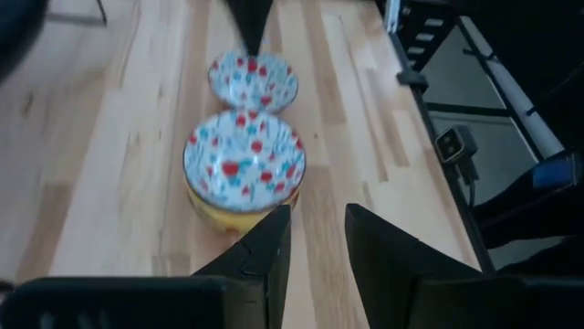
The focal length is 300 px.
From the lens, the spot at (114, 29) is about 0.468 meters away.
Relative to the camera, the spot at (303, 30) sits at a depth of 0.567 meters.
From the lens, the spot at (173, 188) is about 0.355 meters away.
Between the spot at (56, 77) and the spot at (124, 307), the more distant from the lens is the spot at (56, 77).
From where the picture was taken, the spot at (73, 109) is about 0.381 meters away.
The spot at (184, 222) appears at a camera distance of 0.337 meters.
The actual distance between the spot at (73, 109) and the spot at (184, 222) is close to 0.218 meters.
